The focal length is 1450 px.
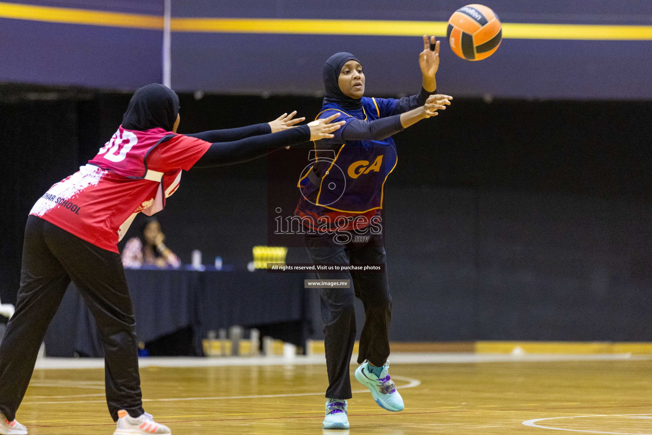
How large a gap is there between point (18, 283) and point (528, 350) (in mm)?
7807

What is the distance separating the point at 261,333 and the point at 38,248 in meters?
11.7

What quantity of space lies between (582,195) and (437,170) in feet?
7.28

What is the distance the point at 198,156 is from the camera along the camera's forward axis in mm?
5824

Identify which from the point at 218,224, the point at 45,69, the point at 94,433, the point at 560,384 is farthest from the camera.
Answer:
the point at 218,224

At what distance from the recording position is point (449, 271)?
22.0 metres

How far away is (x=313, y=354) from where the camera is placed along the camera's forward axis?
2052 centimetres

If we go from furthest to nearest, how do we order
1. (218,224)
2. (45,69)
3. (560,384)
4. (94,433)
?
(218,224) → (45,69) → (560,384) → (94,433)

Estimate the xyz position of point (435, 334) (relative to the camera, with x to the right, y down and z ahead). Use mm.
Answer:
(1651, 1766, 21891)

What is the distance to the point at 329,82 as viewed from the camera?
25.1ft

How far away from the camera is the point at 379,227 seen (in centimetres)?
757

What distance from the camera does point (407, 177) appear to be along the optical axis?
22.2 m

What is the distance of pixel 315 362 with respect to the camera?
1727cm

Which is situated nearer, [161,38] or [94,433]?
[94,433]

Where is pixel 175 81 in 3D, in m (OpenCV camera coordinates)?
(-1.85, -1.67, 17.91)

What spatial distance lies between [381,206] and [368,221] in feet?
0.57

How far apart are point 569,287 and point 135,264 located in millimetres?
7386

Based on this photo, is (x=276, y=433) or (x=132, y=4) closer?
(x=276, y=433)

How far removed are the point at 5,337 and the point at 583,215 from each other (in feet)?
55.2

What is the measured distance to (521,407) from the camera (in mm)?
8437

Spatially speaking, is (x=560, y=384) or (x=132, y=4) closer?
(x=560, y=384)

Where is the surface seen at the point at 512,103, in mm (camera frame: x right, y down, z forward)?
(2757, -1688, 21547)

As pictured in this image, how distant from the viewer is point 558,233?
72.2 feet
